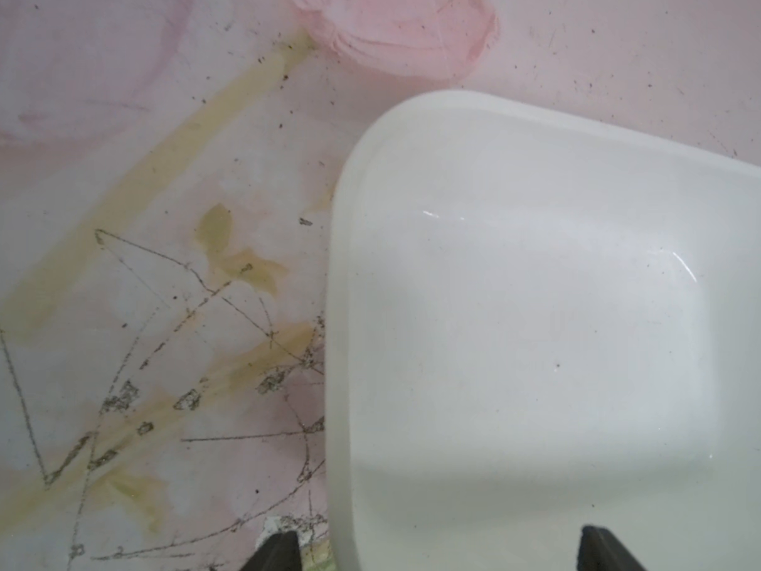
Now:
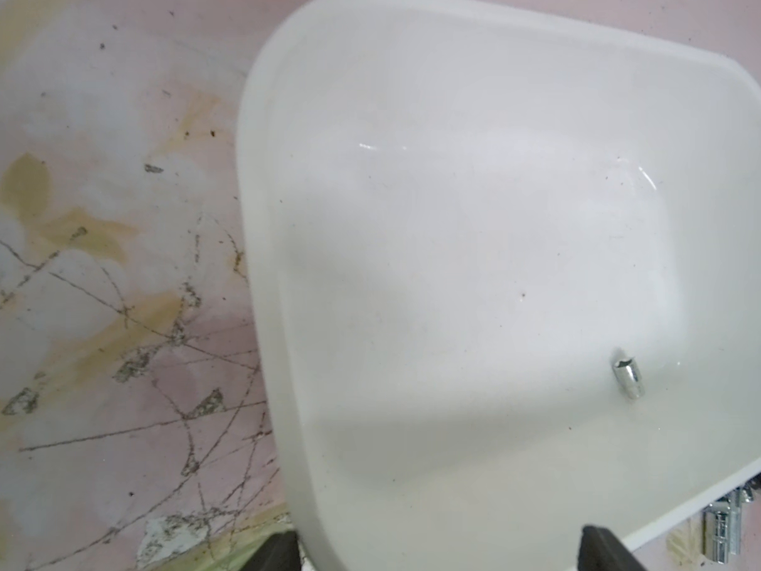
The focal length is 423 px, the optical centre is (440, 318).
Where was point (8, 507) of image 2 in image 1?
[166, 487]
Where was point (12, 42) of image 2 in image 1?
[220, 120]
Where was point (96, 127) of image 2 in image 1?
[269, 187]
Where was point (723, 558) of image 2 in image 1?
out of view
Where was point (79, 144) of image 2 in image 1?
[256, 199]
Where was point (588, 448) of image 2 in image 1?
[649, 510]
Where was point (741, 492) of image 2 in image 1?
out of view
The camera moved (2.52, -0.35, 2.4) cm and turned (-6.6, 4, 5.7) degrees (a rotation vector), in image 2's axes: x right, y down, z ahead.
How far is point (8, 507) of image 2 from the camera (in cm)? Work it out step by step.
Same point in image 1: (166, 487)
Lens distortion: small, but non-square pixels can throw off triangulation
Depth ≈ 12.3 cm
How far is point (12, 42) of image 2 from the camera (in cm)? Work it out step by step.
Same point in image 1: (220, 120)
Lens distortion: small, but non-square pixels can throw off triangulation
Depth ≈ 13.1 cm
